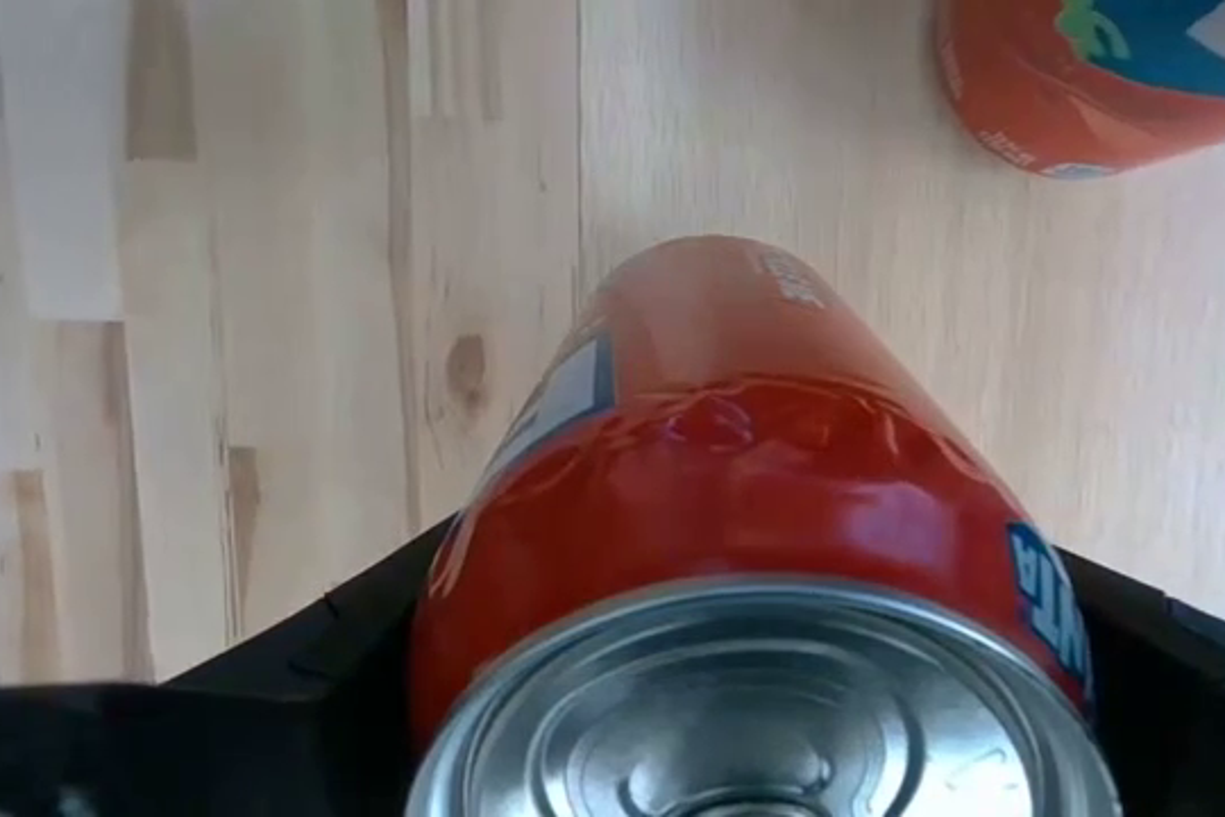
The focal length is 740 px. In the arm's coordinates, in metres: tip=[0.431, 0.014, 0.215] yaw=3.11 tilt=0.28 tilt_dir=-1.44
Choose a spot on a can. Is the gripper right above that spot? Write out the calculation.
Can: at (1096, 87)
Where the gripper would land: (712, 409)
Gap right in the picture ≈ 0.058 m
Gap up in the picture ≈ 0.070 m
Picture right, in the arm's axes = (cos(yaw), sin(yaw)) = (cos(3.11), sin(3.11)) = (-1.000, 0.032)
Picture up, in the arm's axes = (-sin(yaw), cos(yaw)) = (-0.032, -1.000)
Move = gap right * picture right + gap up * picture up = 0.058 * (-1.000, 0.032) + 0.070 * (-0.032, -1.000) = (-0.060, -0.068) m
Target = tip + move = (0.431, 0.014) + (-0.060, -0.068) = (0.371, -0.054) m
Length of the move = sqrt((-0.060)^2 + (-0.068)^2) = 0.091 m
Lined up (within 0.02 m)? 0.091 >= 0.02, so no
